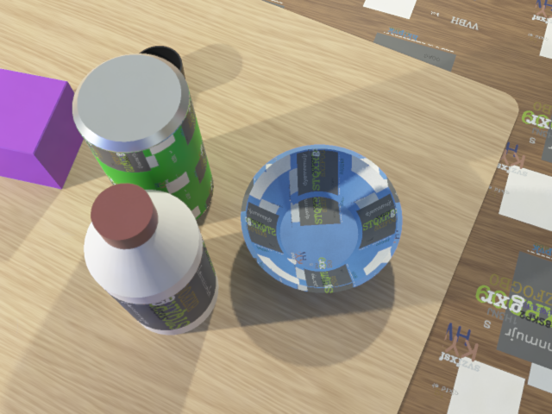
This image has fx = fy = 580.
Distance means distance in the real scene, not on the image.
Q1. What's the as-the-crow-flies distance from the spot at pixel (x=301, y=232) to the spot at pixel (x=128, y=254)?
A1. 16cm

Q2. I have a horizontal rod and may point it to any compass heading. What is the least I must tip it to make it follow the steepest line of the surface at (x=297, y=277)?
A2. 55 deg

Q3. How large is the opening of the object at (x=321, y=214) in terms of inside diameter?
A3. 10cm

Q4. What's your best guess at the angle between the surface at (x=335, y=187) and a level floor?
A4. 53 deg

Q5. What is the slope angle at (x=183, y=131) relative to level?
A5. 90 deg

